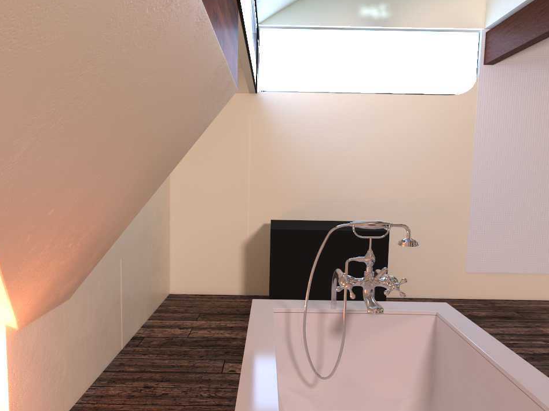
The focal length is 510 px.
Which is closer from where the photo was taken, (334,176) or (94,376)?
(94,376)

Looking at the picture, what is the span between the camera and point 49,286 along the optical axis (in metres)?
1.88

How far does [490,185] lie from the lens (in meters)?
4.83

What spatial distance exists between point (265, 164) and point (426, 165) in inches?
59.3

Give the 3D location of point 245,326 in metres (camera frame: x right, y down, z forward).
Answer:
(-0.22, 0.93, 3.90)

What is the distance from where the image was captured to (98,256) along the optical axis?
2.31 metres

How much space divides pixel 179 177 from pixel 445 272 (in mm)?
2681

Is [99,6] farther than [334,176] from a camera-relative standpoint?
No

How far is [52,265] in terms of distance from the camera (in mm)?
1698

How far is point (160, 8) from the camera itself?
3.32 feet

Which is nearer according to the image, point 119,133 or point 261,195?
point 119,133

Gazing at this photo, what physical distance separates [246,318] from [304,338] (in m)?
2.36

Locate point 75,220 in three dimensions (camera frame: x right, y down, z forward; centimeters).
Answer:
(-60, 5, 154)

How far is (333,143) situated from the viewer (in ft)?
15.8

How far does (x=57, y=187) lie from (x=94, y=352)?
1.89 metres

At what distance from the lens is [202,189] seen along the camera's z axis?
4.83 metres

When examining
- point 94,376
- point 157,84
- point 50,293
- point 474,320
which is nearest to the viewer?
point 157,84

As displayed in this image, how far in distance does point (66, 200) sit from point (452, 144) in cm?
415

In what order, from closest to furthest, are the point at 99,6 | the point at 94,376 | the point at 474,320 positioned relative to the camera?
the point at 99,6, the point at 94,376, the point at 474,320

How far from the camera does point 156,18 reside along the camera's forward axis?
103cm

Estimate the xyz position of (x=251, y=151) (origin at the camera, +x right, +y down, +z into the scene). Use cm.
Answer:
(-22, -51, 481)

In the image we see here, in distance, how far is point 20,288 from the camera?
1.55m

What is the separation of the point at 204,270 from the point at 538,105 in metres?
3.48
